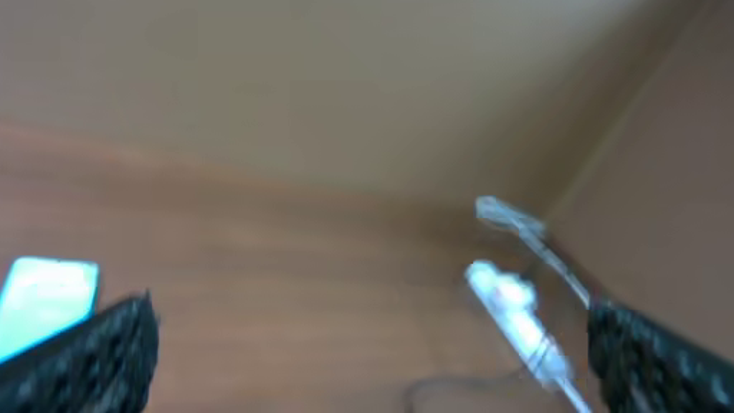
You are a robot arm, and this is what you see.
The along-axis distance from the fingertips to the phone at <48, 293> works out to 239 millimetres.
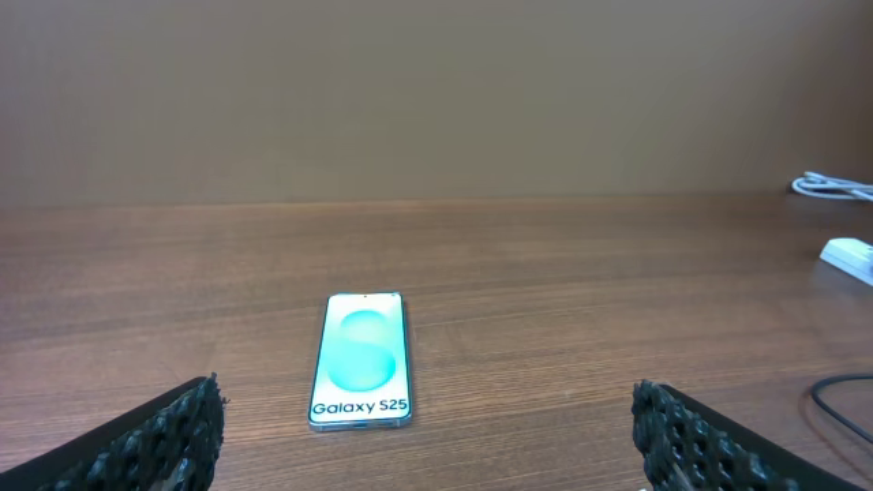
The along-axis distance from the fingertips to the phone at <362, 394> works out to 161 millimetres.
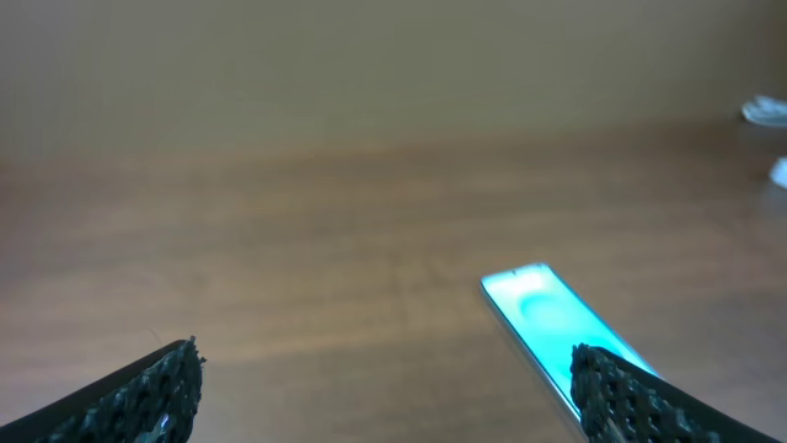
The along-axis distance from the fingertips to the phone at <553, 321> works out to 168 millimetres.
